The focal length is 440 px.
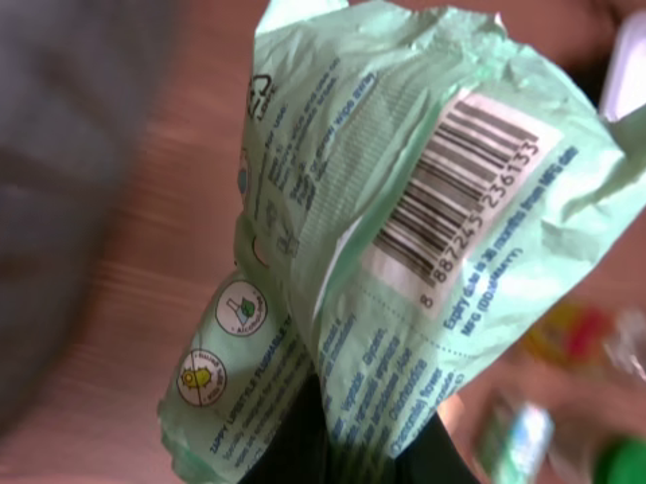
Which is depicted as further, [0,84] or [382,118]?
[0,84]

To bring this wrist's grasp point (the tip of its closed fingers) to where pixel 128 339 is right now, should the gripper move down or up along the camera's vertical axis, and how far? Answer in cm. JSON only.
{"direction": "down", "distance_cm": 4.2}

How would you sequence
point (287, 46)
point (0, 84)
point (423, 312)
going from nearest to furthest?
1. point (423, 312)
2. point (287, 46)
3. point (0, 84)

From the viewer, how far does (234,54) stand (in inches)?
14.64

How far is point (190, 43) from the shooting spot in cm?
36.6

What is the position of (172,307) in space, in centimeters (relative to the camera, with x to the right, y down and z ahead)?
(-11.8, 5.2, 35.9)

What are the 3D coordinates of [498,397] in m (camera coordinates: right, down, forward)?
(0.168, 0.149, 0.403)

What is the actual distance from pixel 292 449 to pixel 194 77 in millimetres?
359

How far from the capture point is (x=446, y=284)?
0.06m

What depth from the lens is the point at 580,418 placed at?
1.343ft

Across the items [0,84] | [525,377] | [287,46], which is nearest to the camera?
[287,46]

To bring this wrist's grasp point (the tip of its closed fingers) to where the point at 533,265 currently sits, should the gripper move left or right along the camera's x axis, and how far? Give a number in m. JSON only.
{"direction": "right", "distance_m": 0.022}

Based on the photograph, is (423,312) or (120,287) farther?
(120,287)

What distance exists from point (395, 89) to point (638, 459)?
412 millimetres

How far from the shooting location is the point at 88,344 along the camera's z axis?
0.35 metres

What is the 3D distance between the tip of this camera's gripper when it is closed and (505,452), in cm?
33.0

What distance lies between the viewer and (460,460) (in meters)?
0.06

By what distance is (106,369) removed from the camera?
35.1 cm

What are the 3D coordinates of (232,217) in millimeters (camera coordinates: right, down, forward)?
(-73, -20, 368)

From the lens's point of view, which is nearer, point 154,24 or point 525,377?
point 154,24

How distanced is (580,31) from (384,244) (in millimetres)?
493

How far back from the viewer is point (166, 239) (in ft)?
1.18

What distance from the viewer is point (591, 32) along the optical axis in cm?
42.9

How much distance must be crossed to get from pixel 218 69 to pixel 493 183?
1.162ft

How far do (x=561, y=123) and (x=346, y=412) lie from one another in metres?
0.05

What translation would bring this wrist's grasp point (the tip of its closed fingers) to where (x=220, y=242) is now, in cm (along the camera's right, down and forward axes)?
(-9.1, -3.3, 27.1)
